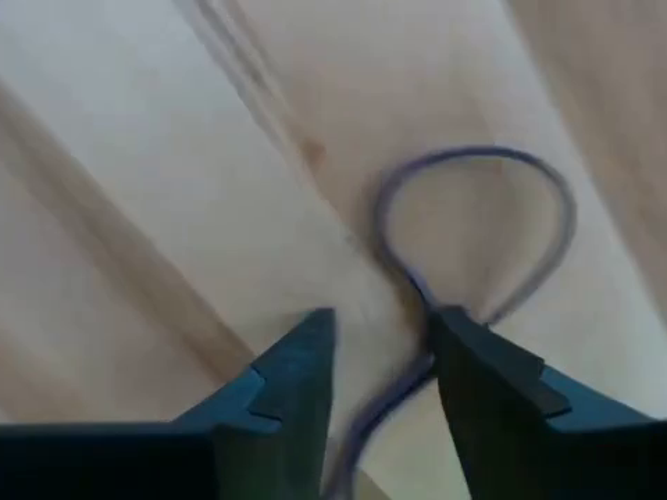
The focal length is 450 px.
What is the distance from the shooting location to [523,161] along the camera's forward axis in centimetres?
8.7

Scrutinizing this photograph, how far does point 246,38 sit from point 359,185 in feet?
0.107

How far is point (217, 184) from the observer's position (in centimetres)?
8.7

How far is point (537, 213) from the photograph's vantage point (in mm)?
91

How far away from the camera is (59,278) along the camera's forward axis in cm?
9.4

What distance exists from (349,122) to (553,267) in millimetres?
54

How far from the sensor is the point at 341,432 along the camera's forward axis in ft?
0.366

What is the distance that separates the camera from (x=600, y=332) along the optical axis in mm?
102

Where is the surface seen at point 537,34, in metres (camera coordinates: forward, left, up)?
(0.078, -0.036, 0.038)

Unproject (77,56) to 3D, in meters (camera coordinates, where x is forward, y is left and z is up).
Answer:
(0.078, 0.044, 0.033)

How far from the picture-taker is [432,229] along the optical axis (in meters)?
0.092

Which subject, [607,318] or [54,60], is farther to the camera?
[607,318]

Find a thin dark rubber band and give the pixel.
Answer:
(477, 236)

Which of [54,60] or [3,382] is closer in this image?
[54,60]

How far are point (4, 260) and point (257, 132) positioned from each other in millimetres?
58

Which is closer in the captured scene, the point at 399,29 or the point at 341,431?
the point at 399,29

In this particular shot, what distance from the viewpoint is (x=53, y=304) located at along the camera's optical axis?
9.6 cm
